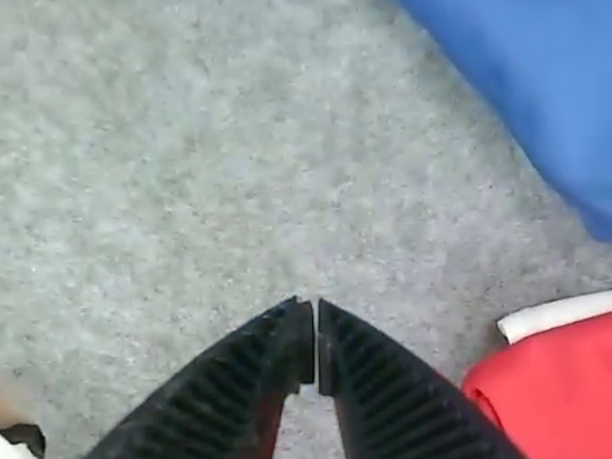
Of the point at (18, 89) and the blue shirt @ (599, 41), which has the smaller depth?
That would be the blue shirt @ (599, 41).

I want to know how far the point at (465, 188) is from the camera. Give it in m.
That's 0.197 meters.

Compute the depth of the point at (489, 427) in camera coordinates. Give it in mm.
92 millimeters or so.

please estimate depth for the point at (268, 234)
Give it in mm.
The camera is 205 millimeters from the point at (268, 234).

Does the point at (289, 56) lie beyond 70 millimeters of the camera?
Yes.

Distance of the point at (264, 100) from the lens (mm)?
Its depth is about 187 millimeters.

